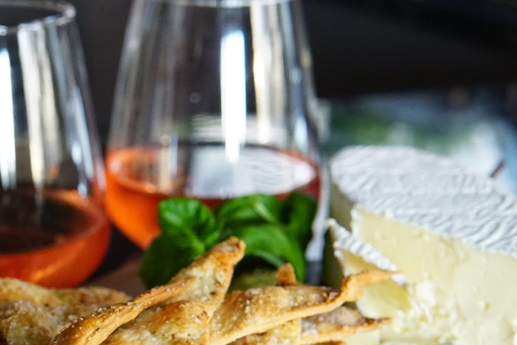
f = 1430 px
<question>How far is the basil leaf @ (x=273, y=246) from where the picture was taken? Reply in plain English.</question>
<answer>That's 55.3 cm.</answer>
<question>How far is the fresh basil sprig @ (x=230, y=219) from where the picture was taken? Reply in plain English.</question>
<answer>That's 55.9 cm.</answer>
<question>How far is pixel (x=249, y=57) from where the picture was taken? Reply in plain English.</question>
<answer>That's 57.9 cm.</answer>
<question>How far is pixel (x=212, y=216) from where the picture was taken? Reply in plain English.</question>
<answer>That's 55.5 cm.</answer>
